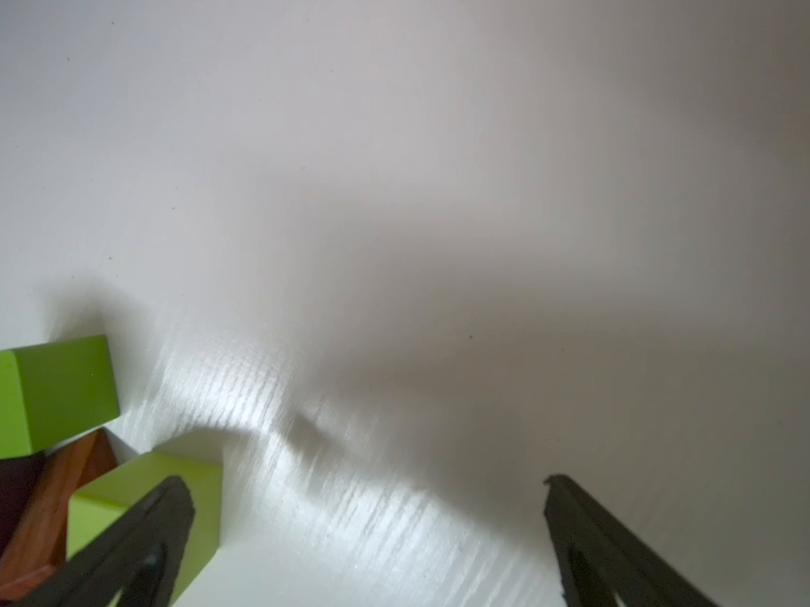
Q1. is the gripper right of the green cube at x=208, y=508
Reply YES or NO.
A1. YES

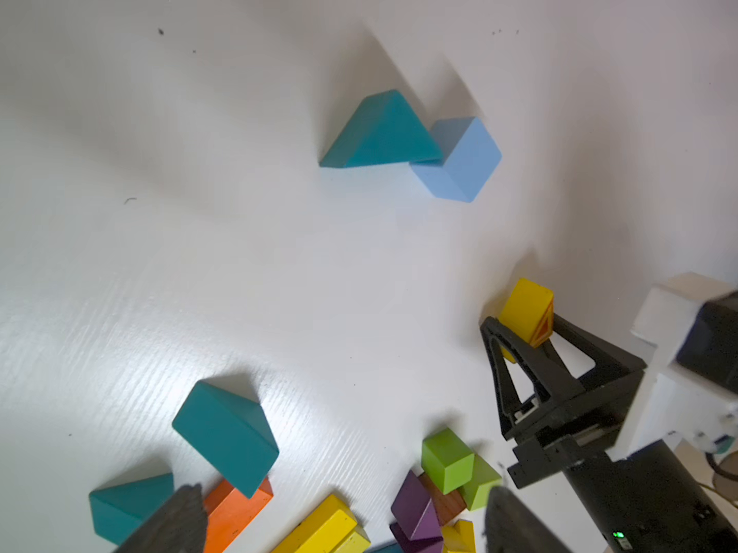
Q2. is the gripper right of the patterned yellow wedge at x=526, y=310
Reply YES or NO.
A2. NO

